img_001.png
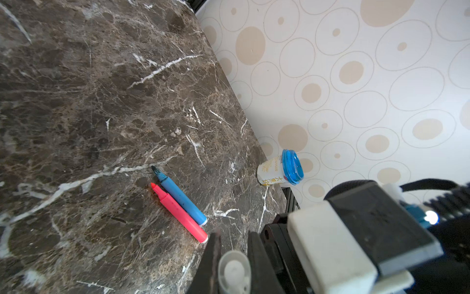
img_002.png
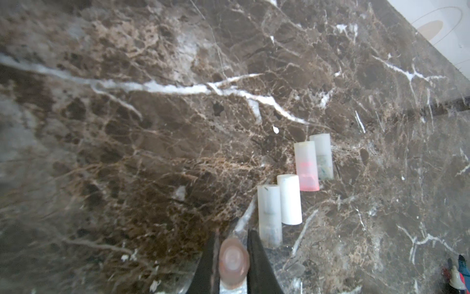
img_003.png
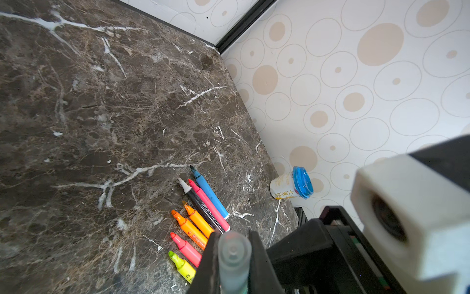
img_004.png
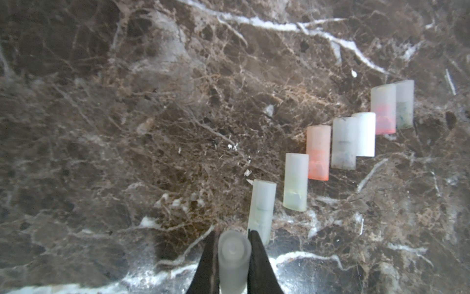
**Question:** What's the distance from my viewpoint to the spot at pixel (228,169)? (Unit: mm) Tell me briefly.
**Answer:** Around 112 mm.

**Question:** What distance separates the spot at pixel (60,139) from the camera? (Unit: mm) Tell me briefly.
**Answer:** Roughly 92 mm from the viewpoint.

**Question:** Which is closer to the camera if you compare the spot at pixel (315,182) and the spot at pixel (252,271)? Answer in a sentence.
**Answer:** The spot at pixel (252,271) is nearer.

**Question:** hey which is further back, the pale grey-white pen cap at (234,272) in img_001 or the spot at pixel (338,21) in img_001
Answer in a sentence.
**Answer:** The spot at pixel (338,21) in img_001, it's more distant.

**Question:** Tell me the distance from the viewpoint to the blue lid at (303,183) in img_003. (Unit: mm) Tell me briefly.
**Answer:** Around 475 mm.

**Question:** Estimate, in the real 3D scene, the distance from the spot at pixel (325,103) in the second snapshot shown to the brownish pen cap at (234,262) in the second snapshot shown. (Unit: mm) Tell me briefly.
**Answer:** Close to 151 mm.

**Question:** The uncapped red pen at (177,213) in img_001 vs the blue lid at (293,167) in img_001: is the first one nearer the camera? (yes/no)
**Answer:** yes

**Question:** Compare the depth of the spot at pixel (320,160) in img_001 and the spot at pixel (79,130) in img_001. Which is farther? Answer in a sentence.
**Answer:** The spot at pixel (320,160) in img_001 is the farther one.

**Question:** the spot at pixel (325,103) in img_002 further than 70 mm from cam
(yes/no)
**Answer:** yes

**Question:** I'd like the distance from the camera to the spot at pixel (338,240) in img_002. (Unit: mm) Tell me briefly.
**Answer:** 150 mm, roughly.

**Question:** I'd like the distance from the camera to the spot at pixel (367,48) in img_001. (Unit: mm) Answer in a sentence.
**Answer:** The depth is 442 mm.

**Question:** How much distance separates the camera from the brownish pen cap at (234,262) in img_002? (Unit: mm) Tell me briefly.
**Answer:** Somewhere near 76 mm.

